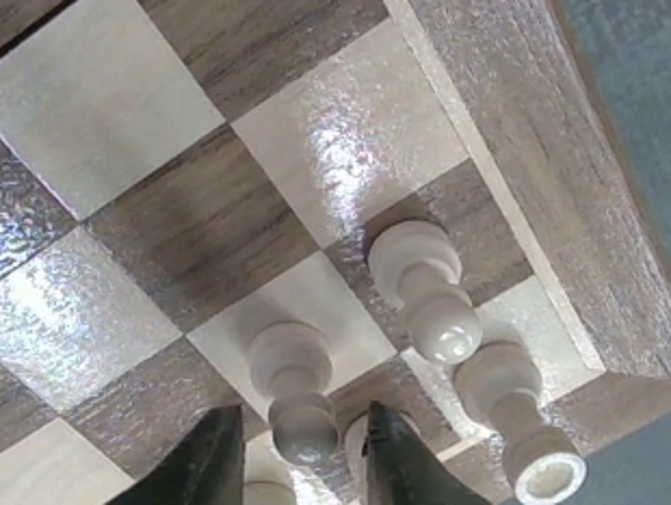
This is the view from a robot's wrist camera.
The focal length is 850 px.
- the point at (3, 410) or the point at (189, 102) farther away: point at (3, 410)
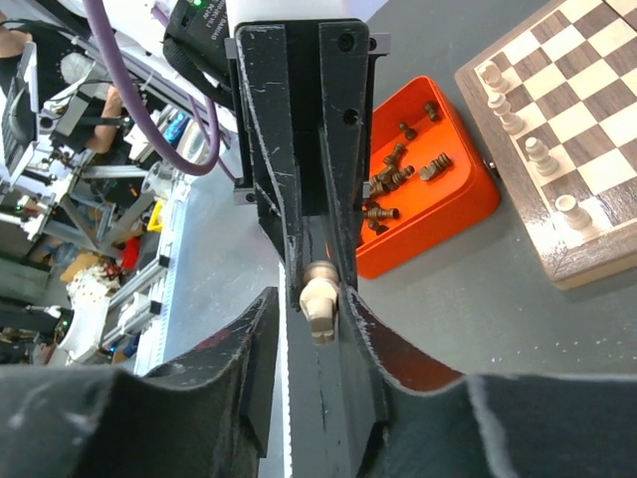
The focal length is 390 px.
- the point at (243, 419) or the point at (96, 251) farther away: point at (96, 251)
